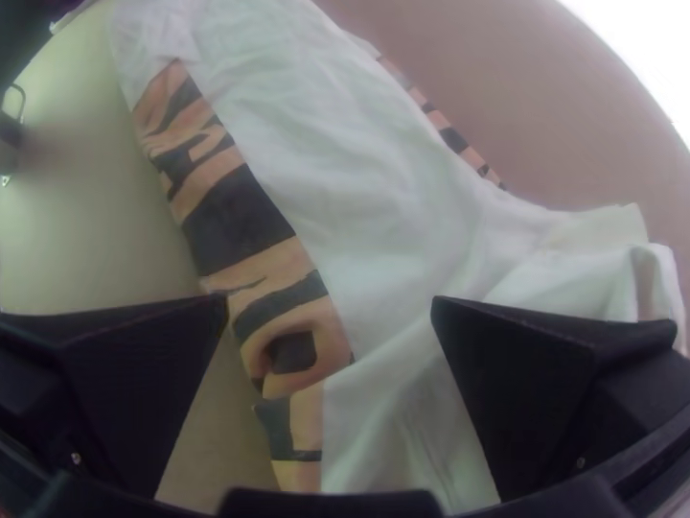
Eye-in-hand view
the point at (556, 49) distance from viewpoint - 8 inches.
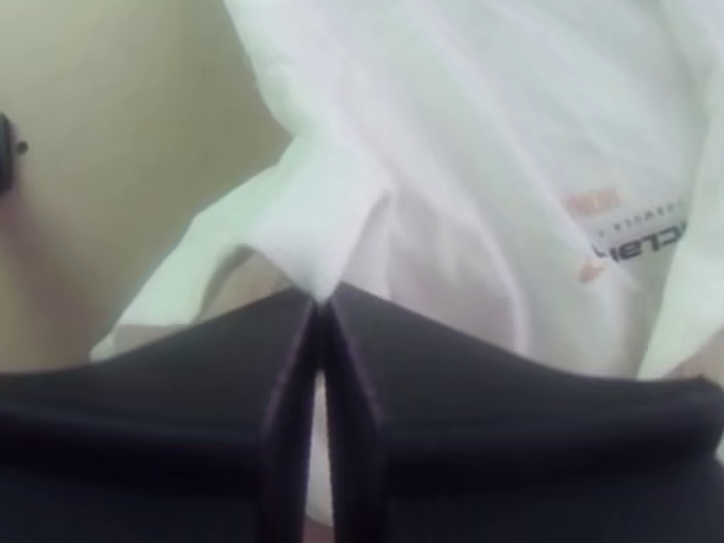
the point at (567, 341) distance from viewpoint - 8 inches.
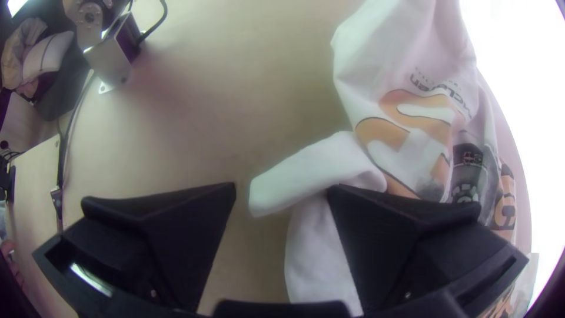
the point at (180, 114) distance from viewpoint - 7 inches.
